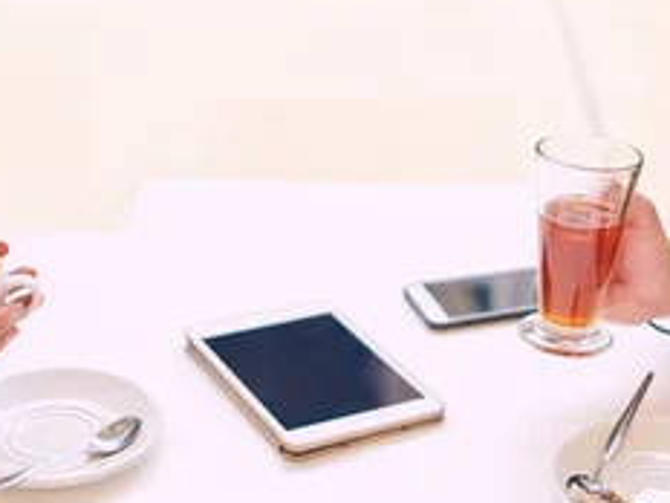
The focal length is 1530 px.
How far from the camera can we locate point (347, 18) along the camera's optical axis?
14.9ft

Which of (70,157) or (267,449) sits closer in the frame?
(267,449)

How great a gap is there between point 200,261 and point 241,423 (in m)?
0.32

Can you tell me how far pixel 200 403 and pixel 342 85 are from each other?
2.82 meters

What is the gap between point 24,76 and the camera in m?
4.05

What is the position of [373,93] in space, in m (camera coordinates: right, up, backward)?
(0.10, 0.41, -3.98)

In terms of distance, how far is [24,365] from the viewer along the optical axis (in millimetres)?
1347

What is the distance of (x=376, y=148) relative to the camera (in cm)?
363

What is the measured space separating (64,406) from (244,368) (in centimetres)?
16

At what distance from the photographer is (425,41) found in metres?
4.36

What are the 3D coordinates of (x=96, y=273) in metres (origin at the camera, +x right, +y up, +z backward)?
(-0.23, -0.02, -1.51)

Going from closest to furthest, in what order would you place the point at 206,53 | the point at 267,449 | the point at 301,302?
1. the point at 267,449
2. the point at 301,302
3. the point at 206,53

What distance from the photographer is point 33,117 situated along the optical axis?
379cm

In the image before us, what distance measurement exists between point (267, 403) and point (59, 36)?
3.23 metres

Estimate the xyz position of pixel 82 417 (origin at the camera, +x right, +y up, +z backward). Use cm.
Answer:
(-20, -13, -123)

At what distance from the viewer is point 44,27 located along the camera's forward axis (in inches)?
173

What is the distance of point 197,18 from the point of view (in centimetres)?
451

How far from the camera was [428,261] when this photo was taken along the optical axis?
1537 millimetres

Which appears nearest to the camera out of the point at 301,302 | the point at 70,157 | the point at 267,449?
the point at 267,449

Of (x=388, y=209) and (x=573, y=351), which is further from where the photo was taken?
(x=388, y=209)

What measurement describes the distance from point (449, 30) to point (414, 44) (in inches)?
7.0

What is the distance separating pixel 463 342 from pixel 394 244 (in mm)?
220

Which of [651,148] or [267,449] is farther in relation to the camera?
[651,148]
